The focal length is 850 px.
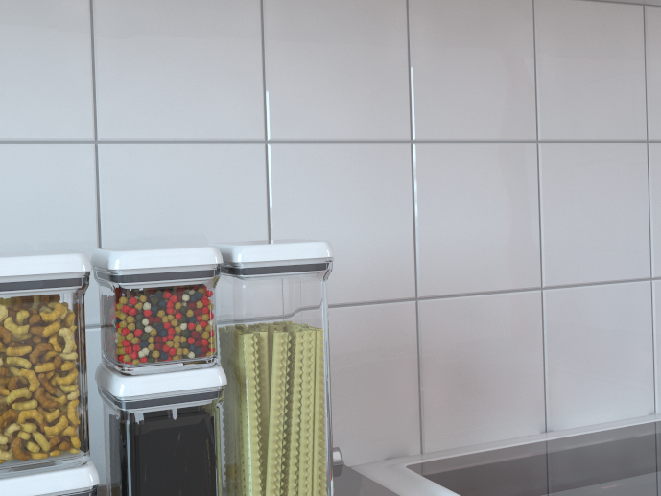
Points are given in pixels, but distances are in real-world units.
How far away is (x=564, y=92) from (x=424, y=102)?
21 cm

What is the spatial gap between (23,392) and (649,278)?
2.88 feet

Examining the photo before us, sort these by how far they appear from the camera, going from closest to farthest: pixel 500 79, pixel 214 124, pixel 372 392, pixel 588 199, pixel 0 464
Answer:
pixel 0 464
pixel 214 124
pixel 372 392
pixel 500 79
pixel 588 199

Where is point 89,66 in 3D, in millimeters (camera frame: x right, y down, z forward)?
(-242, -182, 836)

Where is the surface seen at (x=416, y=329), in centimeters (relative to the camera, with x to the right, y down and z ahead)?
(10, 10, 102)

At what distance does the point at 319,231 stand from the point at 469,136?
23cm

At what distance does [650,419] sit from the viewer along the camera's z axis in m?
1.14

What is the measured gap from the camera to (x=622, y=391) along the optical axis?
1169mm

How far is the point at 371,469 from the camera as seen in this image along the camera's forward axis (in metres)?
0.96

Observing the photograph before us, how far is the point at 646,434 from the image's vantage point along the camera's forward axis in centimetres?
108

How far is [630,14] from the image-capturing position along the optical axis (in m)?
1.16

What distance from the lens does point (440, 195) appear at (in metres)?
1.03

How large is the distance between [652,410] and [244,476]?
2.31 ft

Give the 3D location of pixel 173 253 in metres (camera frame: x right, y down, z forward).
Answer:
(-0.12, 0.00, 0.66)

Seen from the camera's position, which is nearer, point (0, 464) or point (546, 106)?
point (0, 464)

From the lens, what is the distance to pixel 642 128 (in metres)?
1.17

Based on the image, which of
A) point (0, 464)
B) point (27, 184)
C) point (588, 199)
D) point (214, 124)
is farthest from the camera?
point (588, 199)

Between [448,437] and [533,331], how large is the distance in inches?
7.0

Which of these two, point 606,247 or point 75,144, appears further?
point 606,247

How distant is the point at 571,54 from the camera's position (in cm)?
112

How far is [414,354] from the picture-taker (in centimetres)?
102

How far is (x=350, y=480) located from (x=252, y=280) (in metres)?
0.32

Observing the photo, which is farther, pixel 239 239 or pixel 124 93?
pixel 239 239
